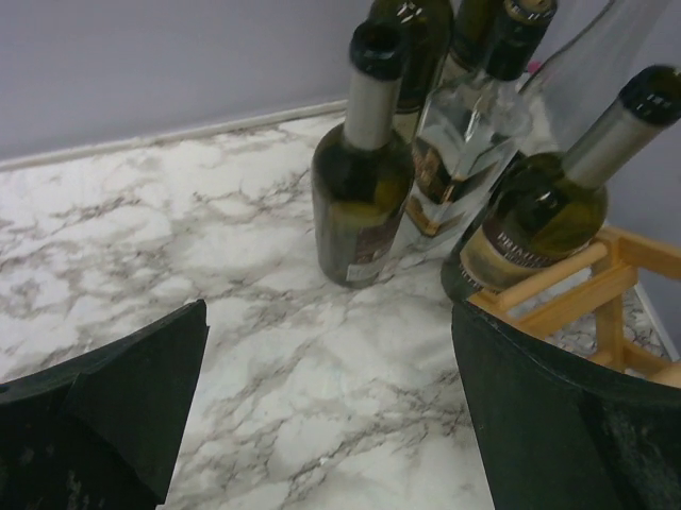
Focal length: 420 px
**Question:** Measuring horizontal pixel position from the image's left edge, is the black cap seen at 651,95 farther from that edge than the dark green wine bottle seen at 424,20?
**Answer:** yes

**Question:** Counting pixel columns from the left edge, does the dark green wine bottle seen at 424,20 sit in a lower-numbered column than the black cap seen at 651,95?
**Answer:** yes

**Question:** Were both items moved onto the same ray from the camera without changing their distances, which would be the occluder, the black cap seen at 651,95 or the dark green wine bottle seen at 424,20?
**Answer:** the black cap

**Question:** Would it be a mistake to say the black cap seen at 651,95 is farther from the camera than the dark green wine bottle seen at 424,20?
**Answer:** yes

